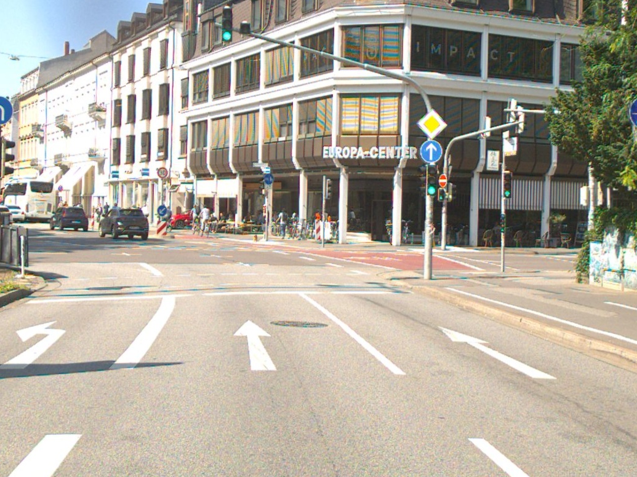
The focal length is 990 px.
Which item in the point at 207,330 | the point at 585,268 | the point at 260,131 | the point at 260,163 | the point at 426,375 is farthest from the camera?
the point at 260,131

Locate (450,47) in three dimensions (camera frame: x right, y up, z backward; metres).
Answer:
(6.74, 9.29, -50.70)

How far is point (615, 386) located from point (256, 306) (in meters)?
8.62

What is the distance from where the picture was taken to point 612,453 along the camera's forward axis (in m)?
6.87

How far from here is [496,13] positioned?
5171cm

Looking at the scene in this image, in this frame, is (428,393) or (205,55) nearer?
(428,393)

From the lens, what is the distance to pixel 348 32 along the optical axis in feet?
165

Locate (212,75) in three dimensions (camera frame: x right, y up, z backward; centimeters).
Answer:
(-715, 1048, -6637)

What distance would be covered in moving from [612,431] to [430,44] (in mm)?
43814

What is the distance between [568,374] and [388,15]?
40.2 m

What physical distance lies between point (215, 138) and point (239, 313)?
50.7 metres

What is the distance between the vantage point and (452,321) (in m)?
16.3

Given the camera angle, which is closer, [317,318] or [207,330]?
[207,330]

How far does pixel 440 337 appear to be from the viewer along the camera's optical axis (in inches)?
545

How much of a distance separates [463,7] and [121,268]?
29.1m

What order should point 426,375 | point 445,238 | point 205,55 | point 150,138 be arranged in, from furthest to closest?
point 150,138
point 205,55
point 445,238
point 426,375

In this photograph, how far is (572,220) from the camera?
58326 millimetres

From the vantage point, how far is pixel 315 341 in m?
12.7

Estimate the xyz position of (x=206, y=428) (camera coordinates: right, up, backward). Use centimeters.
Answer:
(-82, -132, -722)

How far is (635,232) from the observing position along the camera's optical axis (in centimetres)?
2299

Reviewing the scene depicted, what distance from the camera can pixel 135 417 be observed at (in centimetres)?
769

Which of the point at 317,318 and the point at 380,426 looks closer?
the point at 380,426

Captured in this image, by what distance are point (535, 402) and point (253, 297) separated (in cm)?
1138
